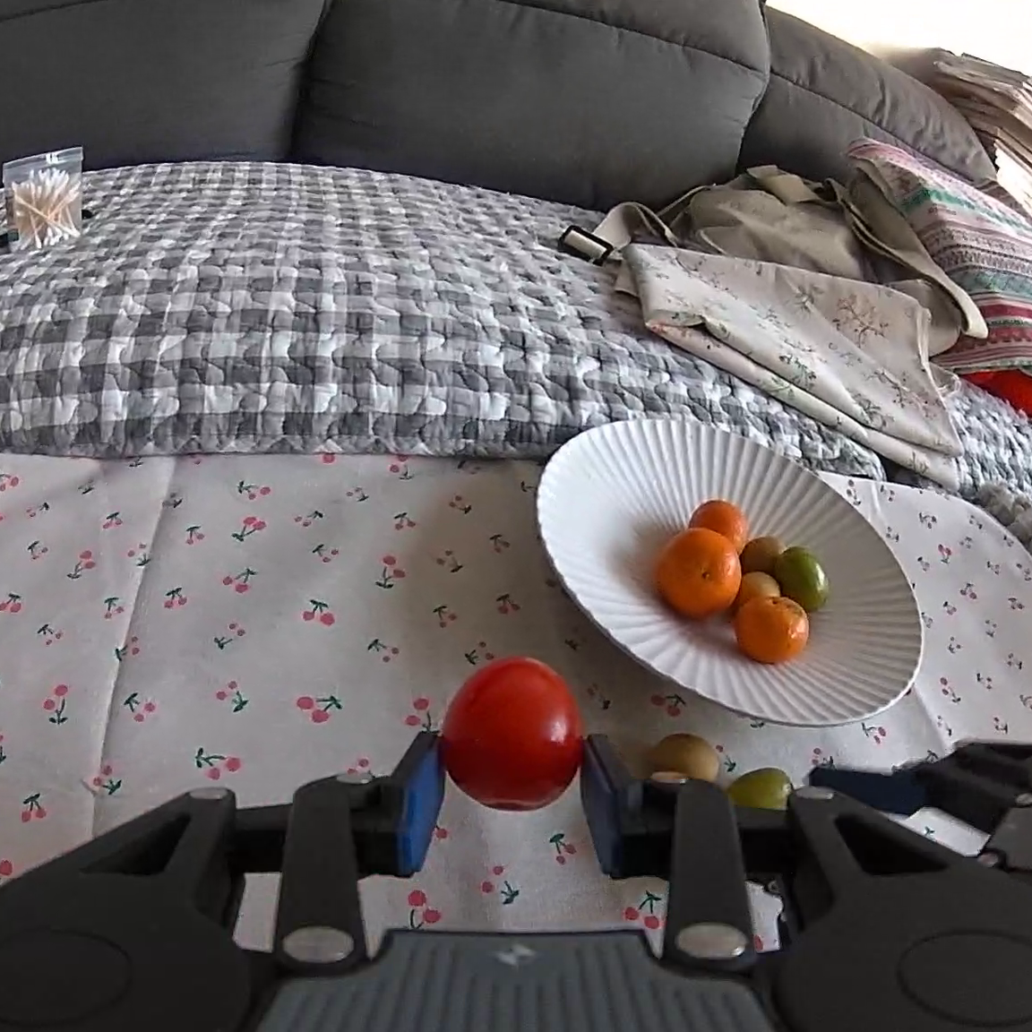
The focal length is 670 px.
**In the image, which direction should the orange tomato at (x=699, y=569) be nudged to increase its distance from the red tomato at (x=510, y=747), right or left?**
right

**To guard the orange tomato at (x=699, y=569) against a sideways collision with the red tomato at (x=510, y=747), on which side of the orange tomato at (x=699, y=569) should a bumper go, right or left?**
left

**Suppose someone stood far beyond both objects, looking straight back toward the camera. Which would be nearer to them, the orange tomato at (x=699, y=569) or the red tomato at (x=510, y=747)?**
the orange tomato

